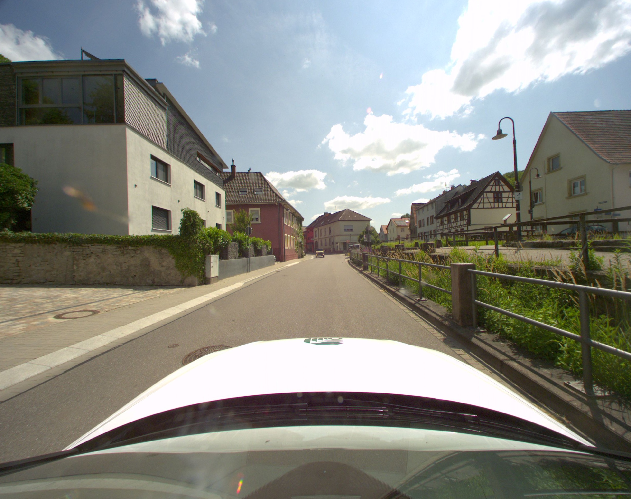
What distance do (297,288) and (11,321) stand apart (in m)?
6.90

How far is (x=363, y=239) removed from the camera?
41.0 meters

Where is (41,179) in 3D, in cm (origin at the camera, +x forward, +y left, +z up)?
(1129, 1329, 322)

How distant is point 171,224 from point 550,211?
3184 centimetres

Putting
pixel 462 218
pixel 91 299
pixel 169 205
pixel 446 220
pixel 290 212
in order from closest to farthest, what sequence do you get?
pixel 91 299 → pixel 169 205 → pixel 290 212 → pixel 462 218 → pixel 446 220

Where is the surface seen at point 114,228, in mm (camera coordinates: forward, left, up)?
(11327, 9866, 917)

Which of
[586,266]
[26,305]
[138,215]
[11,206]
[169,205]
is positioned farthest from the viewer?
[169,205]

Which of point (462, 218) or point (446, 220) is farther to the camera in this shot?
point (446, 220)

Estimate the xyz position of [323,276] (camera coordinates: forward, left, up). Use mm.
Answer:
(13072, -175, -1538)

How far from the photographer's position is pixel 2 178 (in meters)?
8.24

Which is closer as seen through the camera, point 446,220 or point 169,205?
point 169,205

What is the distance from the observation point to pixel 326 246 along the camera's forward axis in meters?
71.5

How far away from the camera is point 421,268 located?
25.8ft

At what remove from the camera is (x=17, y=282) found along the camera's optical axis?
840cm

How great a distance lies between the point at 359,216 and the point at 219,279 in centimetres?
5629

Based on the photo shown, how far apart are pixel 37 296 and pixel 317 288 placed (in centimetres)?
844

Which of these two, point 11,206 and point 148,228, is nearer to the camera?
point 11,206

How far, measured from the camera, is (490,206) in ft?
117

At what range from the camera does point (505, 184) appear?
117 ft

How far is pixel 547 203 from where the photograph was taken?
22.4 m

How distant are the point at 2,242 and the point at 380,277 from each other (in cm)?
1427

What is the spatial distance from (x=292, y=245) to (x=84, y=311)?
98.2 ft

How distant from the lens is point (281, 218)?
96.2 feet
